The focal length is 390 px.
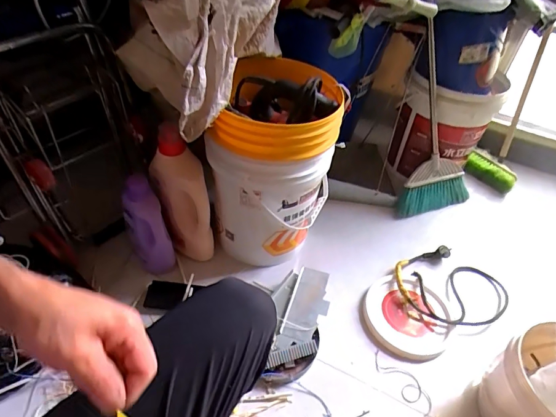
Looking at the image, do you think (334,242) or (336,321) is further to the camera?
(334,242)

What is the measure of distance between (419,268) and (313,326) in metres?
0.394

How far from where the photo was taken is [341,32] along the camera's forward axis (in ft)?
3.094

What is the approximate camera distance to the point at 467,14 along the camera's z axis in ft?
3.191

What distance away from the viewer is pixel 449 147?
4.067 feet

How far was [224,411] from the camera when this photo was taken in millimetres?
477

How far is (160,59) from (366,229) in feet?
2.526

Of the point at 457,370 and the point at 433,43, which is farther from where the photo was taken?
the point at 433,43

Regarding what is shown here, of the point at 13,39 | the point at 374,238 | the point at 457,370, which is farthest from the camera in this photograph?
the point at 374,238

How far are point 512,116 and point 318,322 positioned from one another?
3.613 ft

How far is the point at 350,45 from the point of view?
100.0 centimetres

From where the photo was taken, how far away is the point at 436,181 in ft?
4.135

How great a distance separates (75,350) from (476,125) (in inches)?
48.23

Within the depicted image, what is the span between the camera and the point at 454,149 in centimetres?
124.7

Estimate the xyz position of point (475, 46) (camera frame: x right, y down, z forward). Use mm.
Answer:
(532, -436, 1048)

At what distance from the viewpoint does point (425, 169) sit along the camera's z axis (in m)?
1.239

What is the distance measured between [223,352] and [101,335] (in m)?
0.195

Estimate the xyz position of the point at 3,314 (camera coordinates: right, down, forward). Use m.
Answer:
(-0.216, 0.084, 0.307)

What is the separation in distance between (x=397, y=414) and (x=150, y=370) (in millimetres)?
688

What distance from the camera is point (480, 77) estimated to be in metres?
1.134

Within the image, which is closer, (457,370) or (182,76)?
(182,76)

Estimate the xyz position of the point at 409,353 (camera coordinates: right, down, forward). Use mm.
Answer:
(313, 343, 923)

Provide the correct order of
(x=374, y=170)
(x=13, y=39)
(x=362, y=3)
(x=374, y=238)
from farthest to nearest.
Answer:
(x=374, y=170)
(x=374, y=238)
(x=362, y=3)
(x=13, y=39)
